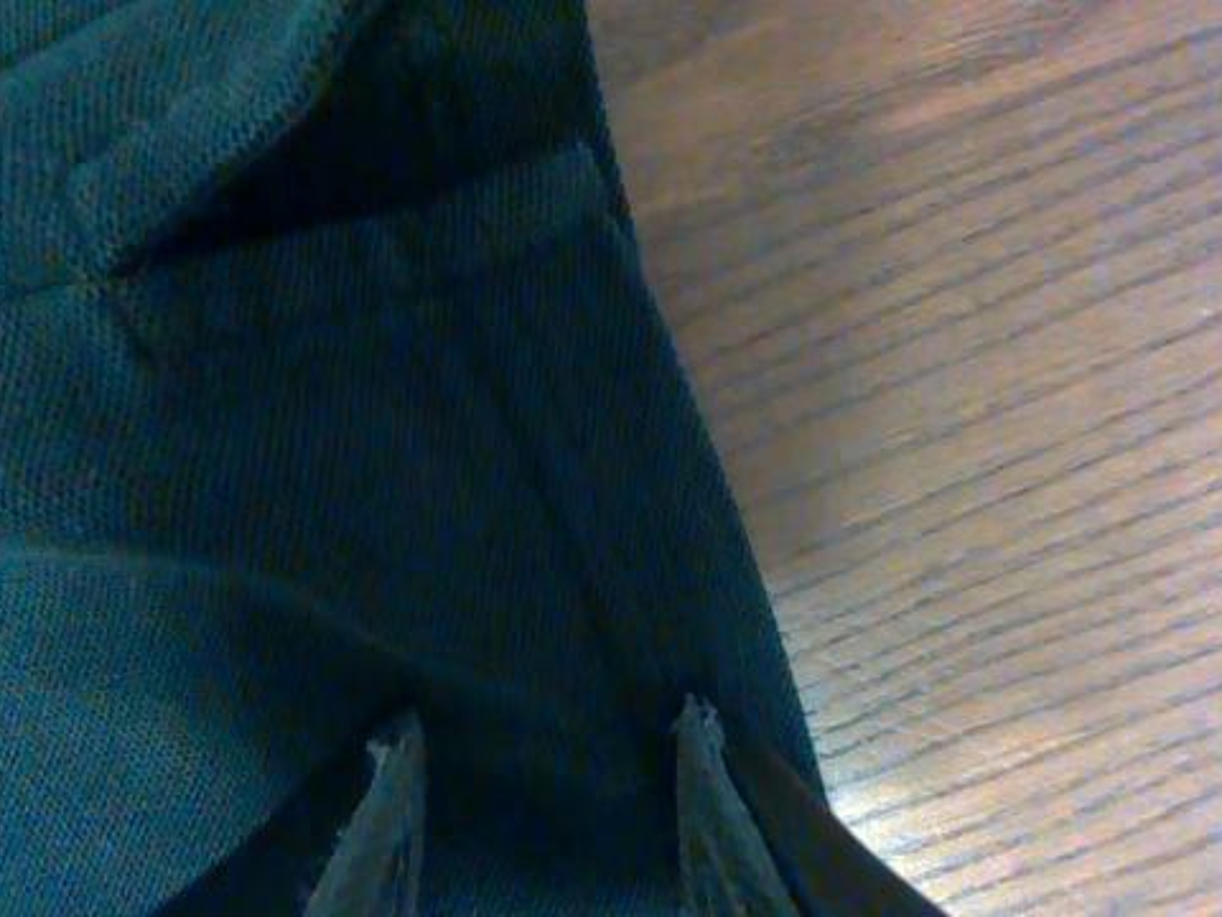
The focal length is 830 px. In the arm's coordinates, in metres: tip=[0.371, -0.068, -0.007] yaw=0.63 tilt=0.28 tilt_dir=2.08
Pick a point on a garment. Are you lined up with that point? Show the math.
Garment: at (230, 467)
Going straight down, the gripper lands at: (545, 757)
Offset right in the image ~ -0.035 m
Offset up in the image ~ 0.034 m
Image right, in the arm's axes = (cos(yaw), sin(yaw)) = (cos(0.63), sin(0.63)) = (0.808, 0.589)
Image up, in the arm's axes = (-sin(yaw), cos(yaw)) = (-0.589, 0.808)
Move = offset right * image right + offset up * image up = -0.035 * (0.808, 0.589) + 0.034 * (-0.589, 0.808) = (-0.048, 0.007) m
New position = tip + move = (0.371, -0.068) + (-0.048, 0.007) = (0.323, -0.061) m
Distance to move = sqrt((-0.048)**2 + 0.007**2) = 0.049 m
Lined up (within 0.02 m)? 0.049 >= 0.02, so no
